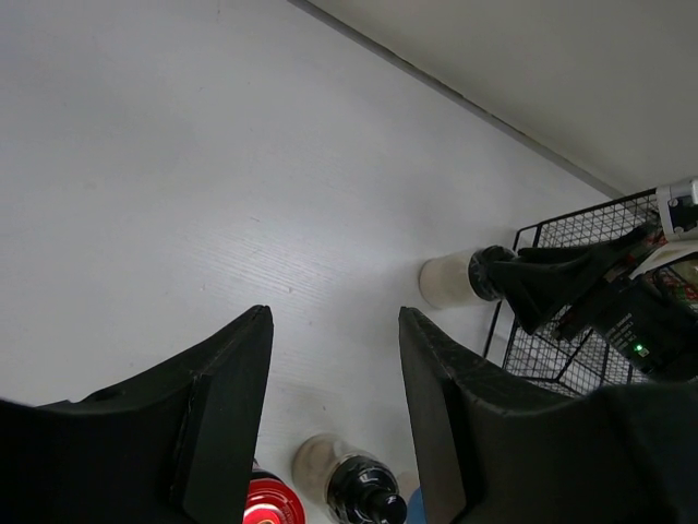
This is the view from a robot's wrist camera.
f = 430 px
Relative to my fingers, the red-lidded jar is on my left.
